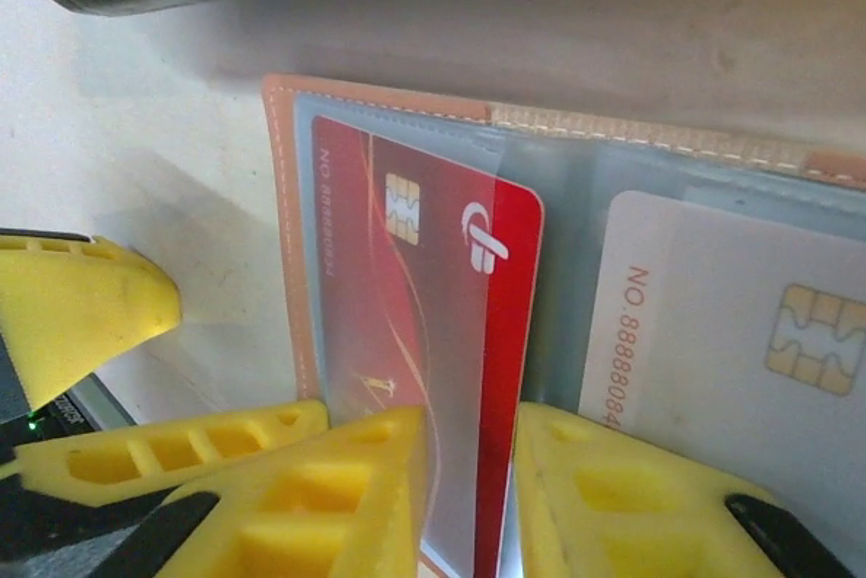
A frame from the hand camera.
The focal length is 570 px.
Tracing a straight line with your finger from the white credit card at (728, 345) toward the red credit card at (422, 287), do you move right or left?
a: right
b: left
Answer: b
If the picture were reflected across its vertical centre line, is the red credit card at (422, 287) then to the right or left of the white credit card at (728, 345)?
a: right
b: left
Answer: a
